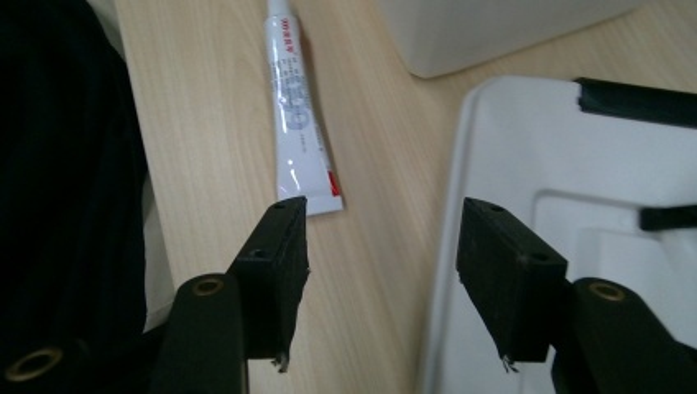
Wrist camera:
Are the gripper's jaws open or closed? The gripper's jaws are open, with a wide gap between them.
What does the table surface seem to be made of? Light wood or wood-effect laminate
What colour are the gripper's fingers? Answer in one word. Black
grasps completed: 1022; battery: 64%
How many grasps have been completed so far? So far, 1022 grasps have been completed.
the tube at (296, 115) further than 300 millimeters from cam No
